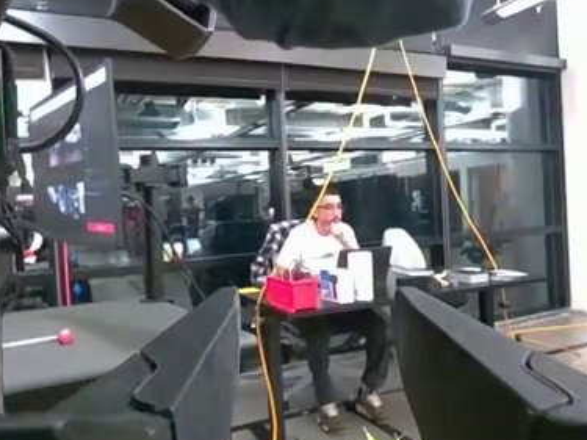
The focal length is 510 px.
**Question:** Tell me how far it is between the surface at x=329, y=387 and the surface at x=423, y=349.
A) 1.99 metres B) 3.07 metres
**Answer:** B

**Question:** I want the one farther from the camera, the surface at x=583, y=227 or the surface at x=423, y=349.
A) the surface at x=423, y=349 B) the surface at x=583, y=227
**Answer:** B

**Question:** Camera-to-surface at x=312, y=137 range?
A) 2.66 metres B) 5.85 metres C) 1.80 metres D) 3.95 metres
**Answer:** D

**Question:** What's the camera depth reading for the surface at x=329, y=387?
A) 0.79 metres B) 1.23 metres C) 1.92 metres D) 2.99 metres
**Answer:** D

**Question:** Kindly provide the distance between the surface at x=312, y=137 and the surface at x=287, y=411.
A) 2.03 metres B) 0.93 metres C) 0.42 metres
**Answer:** A

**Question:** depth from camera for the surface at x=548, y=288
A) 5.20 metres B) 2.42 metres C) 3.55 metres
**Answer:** A

